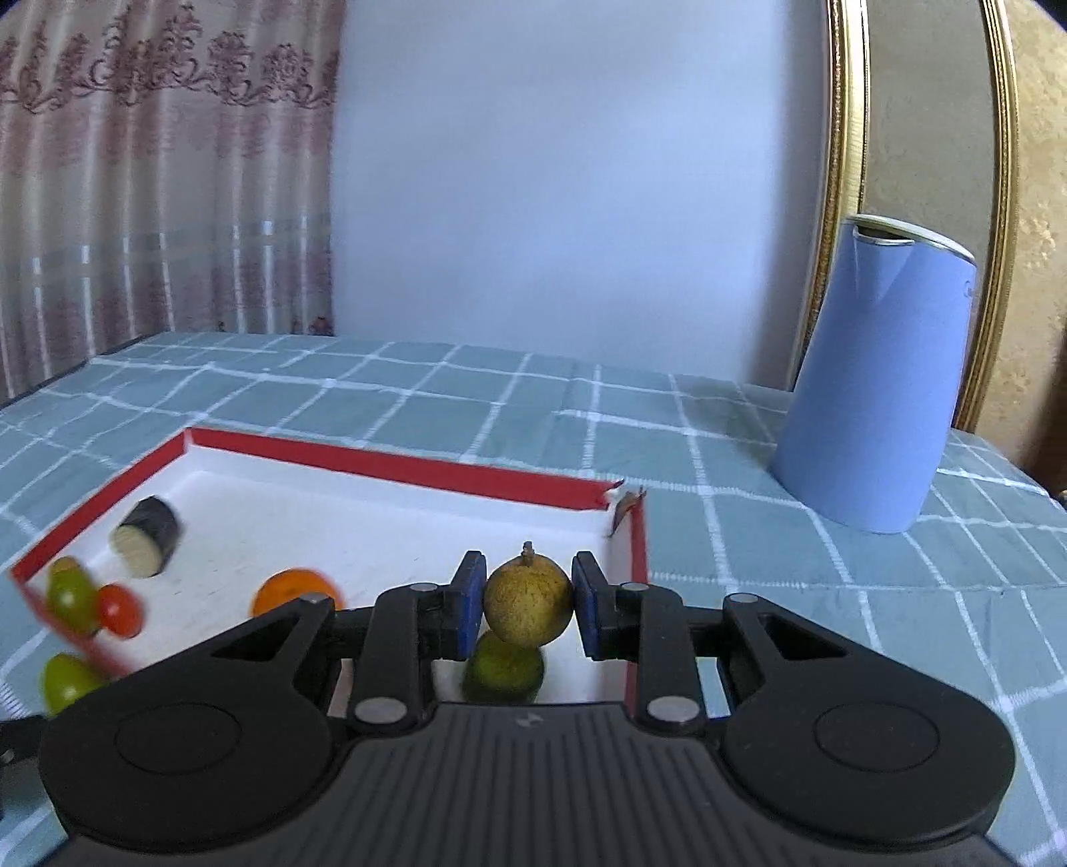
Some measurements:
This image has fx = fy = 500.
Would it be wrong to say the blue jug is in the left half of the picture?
Yes
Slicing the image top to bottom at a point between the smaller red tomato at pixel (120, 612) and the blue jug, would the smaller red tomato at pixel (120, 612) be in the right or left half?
Left
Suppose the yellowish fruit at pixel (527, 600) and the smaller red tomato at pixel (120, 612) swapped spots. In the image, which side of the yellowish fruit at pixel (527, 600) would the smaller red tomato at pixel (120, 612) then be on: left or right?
Right
